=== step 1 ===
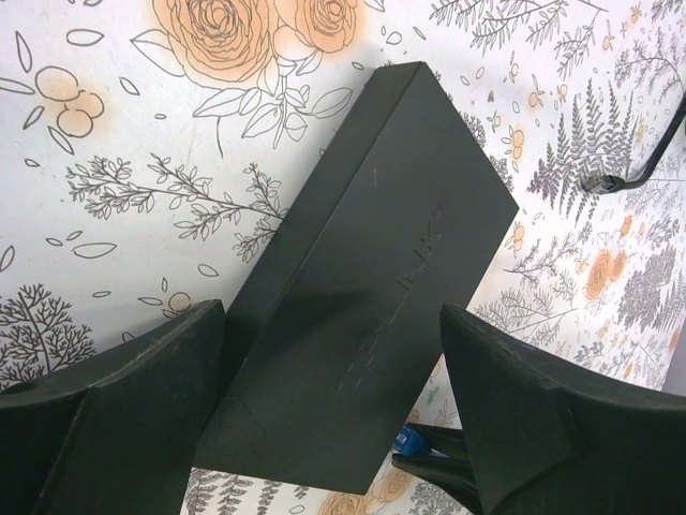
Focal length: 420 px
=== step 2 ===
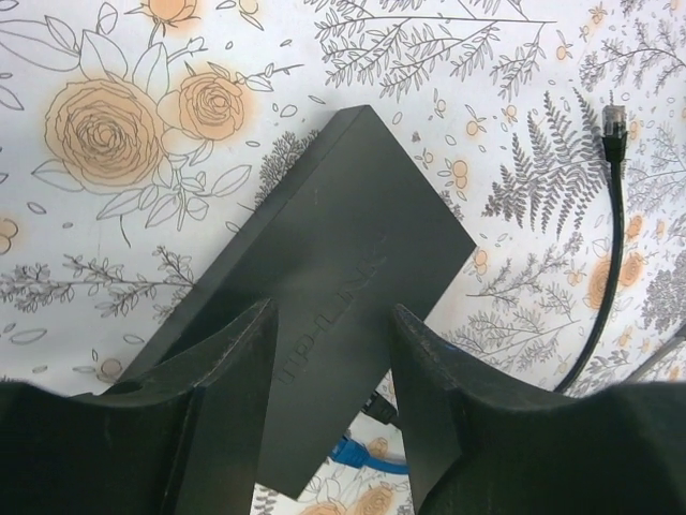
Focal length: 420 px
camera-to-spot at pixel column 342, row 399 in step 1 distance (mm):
164
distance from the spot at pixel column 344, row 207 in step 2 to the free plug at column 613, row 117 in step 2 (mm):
230
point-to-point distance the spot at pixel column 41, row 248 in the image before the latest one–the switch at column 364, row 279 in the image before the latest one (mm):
101
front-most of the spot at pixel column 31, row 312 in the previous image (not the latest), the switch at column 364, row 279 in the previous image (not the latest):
spot at pixel column 31, row 312 in the previous image (not the latest)
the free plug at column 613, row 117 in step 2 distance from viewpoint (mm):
287
